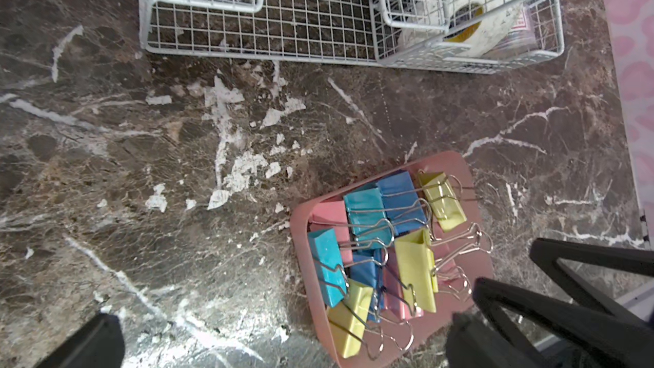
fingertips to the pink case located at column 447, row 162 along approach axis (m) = 0.251
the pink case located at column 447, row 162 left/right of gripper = right
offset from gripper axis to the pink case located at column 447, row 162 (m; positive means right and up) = [0.173, -0.099]
